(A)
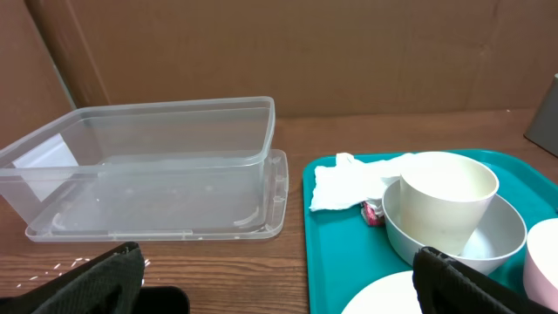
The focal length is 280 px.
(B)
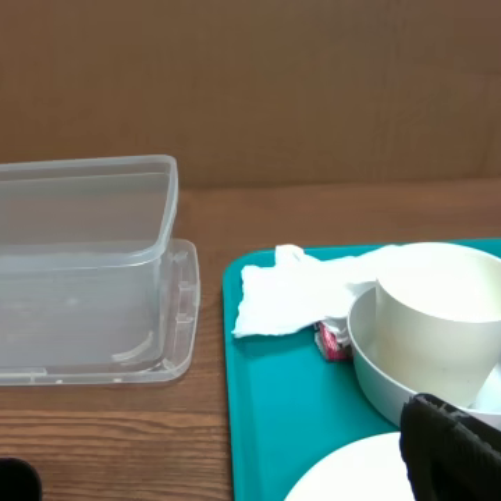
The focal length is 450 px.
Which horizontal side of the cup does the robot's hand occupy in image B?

Left.

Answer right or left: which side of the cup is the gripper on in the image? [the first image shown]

Left.

